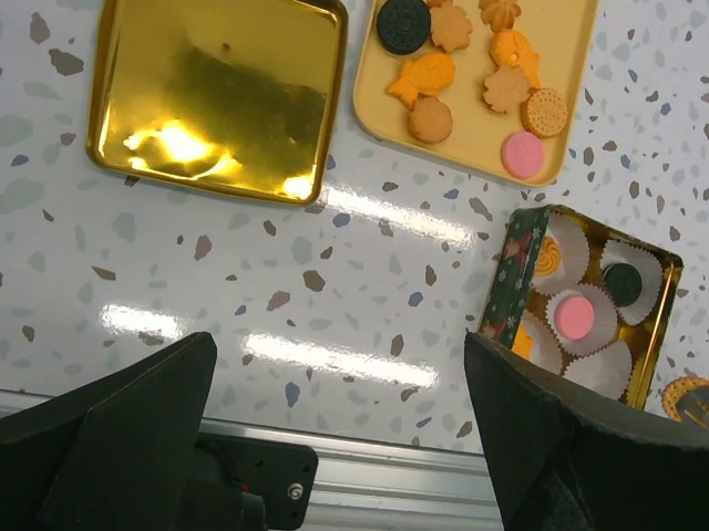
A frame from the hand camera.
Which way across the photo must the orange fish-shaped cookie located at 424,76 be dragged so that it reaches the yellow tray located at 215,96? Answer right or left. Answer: left
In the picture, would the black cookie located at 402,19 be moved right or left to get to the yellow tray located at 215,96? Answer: left
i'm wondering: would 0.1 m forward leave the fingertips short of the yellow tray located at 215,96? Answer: yep
